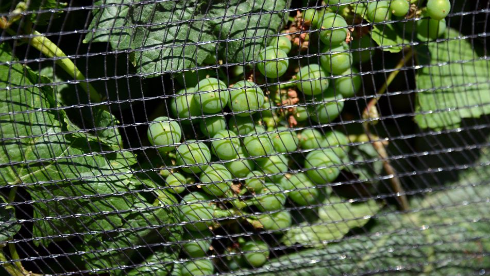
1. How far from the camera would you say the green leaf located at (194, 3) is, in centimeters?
28.4
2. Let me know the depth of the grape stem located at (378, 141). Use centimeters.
30.2
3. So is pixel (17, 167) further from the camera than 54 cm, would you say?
no
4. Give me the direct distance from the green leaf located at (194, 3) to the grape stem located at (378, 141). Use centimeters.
8.1
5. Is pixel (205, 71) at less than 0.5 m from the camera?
yes
